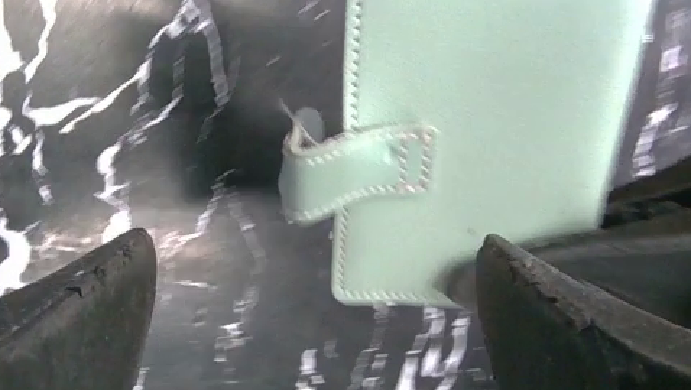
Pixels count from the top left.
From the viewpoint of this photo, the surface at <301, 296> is 27.1 centimetres away.
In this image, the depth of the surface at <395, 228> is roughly 18.3 centimetres.
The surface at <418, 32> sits 15.3 centimetres from the camera.
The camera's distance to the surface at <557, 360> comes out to 10.2 centimetres.
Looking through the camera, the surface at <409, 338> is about 31.8 centimetres away.
